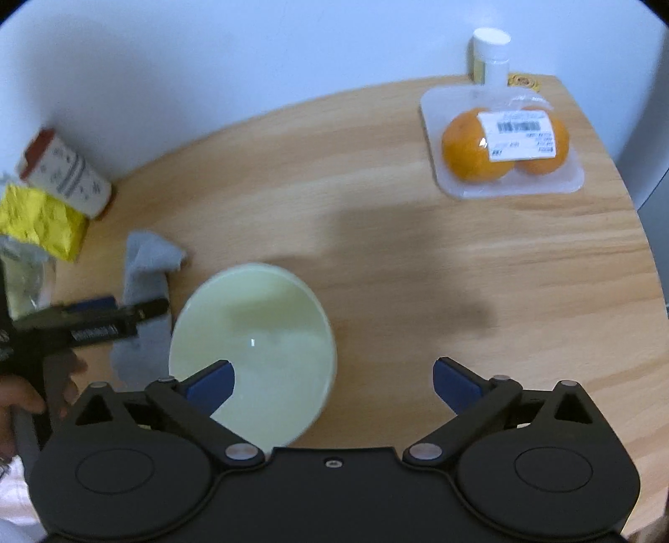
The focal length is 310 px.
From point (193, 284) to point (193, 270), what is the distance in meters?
0.015

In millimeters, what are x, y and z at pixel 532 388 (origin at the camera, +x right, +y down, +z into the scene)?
(134, 68, 176)

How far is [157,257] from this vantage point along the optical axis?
269mm

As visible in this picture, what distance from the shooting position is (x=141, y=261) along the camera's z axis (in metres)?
0.265

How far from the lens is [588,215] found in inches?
7.69

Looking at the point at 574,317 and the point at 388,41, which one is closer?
the point at 574,317

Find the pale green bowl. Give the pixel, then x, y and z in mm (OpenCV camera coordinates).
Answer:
(255, 334), at (-61, 33, 224)

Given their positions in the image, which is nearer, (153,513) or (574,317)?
(153,513)

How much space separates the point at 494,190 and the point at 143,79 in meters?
0.399

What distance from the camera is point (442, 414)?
190 mm

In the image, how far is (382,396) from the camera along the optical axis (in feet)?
0.674

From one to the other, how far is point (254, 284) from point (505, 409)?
6.40 inches

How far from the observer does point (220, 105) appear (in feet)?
1.051

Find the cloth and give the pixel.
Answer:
(144,267)

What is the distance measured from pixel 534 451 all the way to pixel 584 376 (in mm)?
180

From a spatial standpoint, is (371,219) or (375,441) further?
(371,219)

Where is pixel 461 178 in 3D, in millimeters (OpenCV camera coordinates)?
(96, -87, 217)

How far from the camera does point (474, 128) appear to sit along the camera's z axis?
0.184 m

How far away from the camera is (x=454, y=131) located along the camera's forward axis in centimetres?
20.0

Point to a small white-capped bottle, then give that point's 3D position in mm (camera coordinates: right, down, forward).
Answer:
(491,54), at (154, -234, 214)
